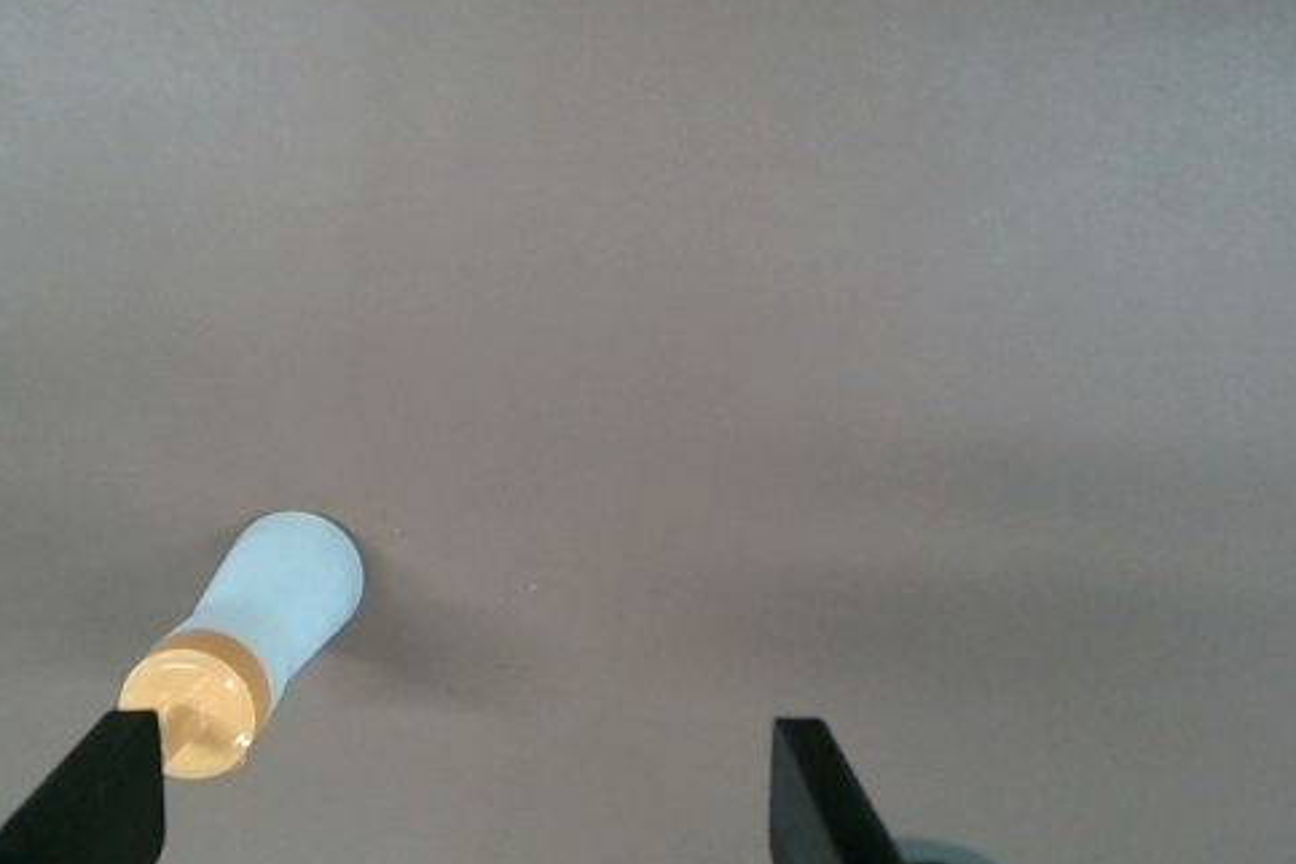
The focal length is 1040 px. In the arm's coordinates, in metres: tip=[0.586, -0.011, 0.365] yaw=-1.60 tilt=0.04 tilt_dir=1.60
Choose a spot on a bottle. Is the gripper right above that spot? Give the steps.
Bottle: at (283, 591)
Spot straight below the gripper: (543, 395)
Offset right in the picture ≈ -0.112 m
Offset up in the picture ≈ -0.074 m
Picture right, in the arm's axes = (cos(yaw), sin(yaw)) = (cos(-1.60), sin(-1.60)) = (-0.029, -1.000)
Picture up, in the arm's axes = (-sin(yaw), cos(yaw)) = (1.000, -0.029)
Move = offset right × picture right + offset up × picture up = -0.112 × (-0.029, -1.000) + (-0.074) × (1.000, -0.029) = (-0.071, 0.114) m
Goal = tip + move = (0.586, -0.011) + (-0.071, 0.114) = (0.515, 0.103) m
Distance to move = √((-0.071)² + 0.114²) = 0.134 m
Lined up (within 0.02 m)? 0.134 ≥ 0.02, so no
